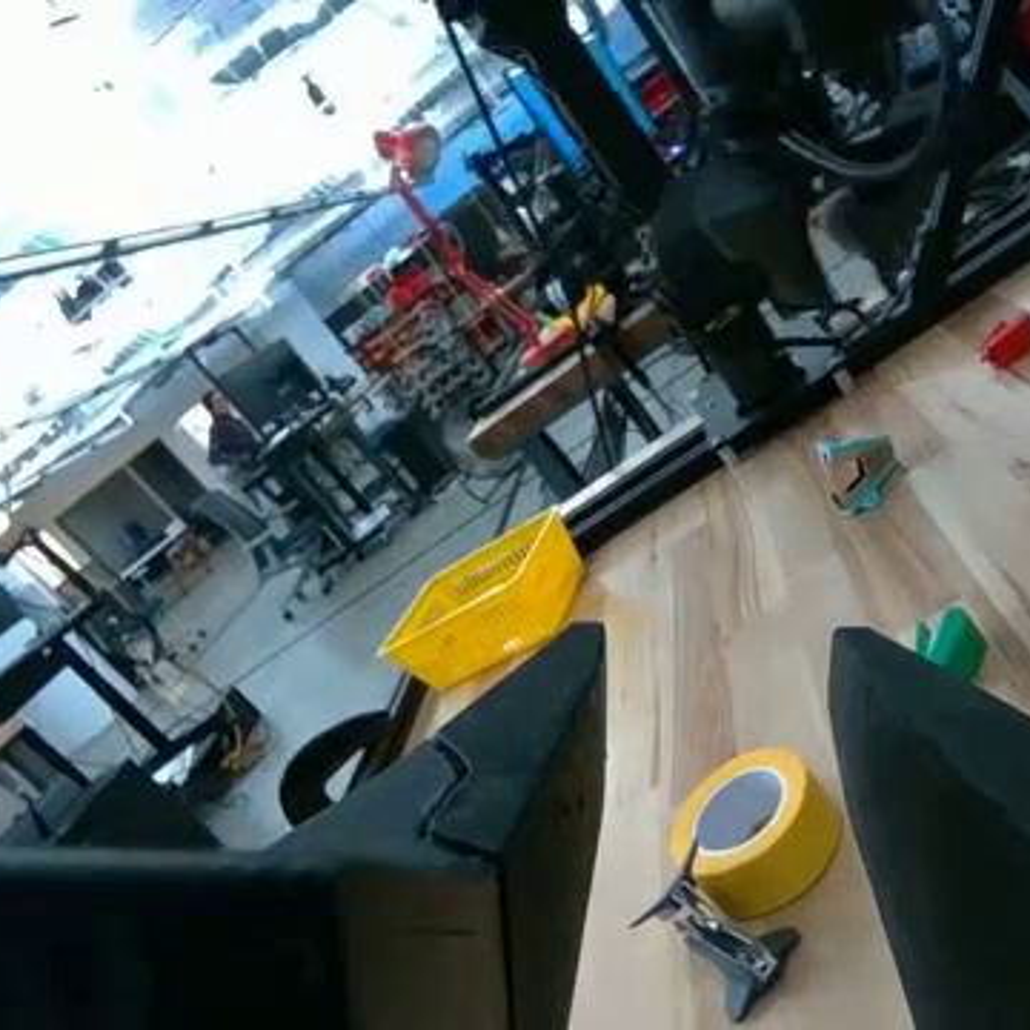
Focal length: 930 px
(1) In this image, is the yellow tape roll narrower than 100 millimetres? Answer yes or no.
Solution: Yes.
